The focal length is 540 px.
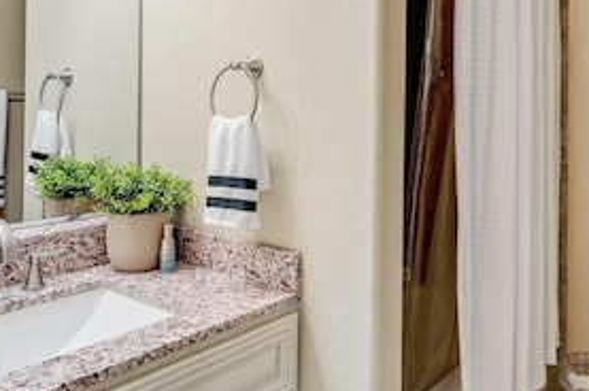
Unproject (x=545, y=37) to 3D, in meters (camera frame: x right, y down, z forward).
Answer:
(0.89, -0.56, 1.77)

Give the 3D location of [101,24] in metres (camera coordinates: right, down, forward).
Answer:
(-0.54, -0.50, 1.55)

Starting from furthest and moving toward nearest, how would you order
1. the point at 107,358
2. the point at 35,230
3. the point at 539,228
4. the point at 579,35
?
1. the point at 579,35
2. the point at 539,228
3. the point at 35,230
4. the point at 107,358

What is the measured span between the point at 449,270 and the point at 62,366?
3.76ft

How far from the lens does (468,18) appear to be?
1.42m

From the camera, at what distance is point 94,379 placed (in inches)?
36.8

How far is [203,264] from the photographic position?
4.94ft

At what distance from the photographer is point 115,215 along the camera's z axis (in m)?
1.44

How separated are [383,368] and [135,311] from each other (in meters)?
0.56

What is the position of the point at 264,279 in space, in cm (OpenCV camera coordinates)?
(-6, 19, 135)

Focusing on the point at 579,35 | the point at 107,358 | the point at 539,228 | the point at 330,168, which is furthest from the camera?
the point at 579,35

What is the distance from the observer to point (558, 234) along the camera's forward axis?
2134mm

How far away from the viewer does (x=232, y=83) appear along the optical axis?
4.54 feet

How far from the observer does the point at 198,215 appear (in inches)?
60.3

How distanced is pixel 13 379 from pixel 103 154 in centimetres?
79

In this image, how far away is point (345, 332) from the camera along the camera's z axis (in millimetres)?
1239

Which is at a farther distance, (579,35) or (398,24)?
(579,35)

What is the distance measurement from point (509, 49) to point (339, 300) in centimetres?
91

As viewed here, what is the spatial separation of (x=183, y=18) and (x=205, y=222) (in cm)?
57

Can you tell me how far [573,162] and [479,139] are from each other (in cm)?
95

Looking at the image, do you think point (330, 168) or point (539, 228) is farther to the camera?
point (539, 228)

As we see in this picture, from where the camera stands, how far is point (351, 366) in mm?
1236
